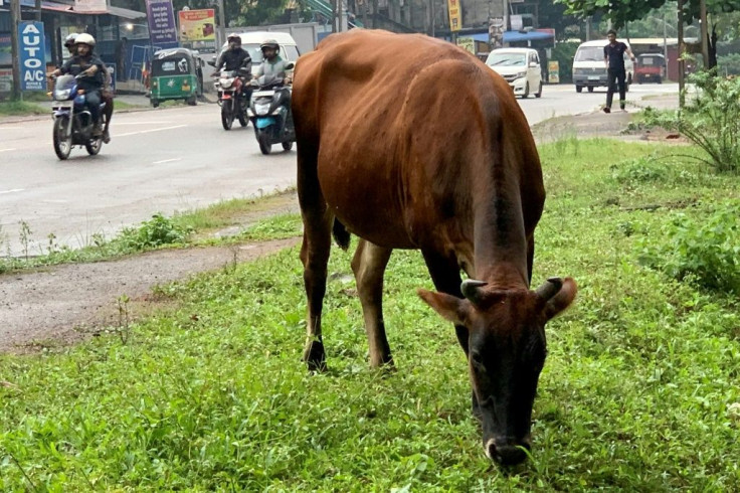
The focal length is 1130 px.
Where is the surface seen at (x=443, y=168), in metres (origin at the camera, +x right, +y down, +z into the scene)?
(0.30, -0.32, 4.59)

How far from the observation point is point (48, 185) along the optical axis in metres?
14.5

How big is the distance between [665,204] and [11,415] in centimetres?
702

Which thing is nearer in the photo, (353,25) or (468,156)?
(468,156)

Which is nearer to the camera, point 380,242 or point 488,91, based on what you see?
point 488,91

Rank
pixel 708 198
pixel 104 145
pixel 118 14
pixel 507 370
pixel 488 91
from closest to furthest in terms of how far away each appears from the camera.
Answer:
1. pixel 507 370
2. pixel 488 91
3. pixel 708 198
4. pixel 104 145
5. pixel 118 14

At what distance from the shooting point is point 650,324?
6289 millimetres

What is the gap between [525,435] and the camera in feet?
12.8

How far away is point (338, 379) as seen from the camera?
216 inches

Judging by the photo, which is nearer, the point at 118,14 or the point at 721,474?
the point at 721,474

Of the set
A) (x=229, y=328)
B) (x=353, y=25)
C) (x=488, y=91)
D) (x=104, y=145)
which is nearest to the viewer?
(x=488, y=91)

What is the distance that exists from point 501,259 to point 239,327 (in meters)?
2.78

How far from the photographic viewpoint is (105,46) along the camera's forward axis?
47219 mm

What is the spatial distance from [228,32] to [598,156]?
1499 inches

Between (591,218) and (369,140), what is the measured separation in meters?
5.01

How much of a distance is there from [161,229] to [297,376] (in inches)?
223

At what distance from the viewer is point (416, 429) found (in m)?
4.64

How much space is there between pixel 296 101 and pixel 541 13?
6489cm

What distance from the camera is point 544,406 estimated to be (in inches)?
190

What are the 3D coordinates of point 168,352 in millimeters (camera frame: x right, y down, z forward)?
(-1088, 573, 6086)

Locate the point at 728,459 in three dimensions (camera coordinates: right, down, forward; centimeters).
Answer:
(139, 82, 436)

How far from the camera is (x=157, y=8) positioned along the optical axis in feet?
148

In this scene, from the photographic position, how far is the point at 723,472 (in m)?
4.27
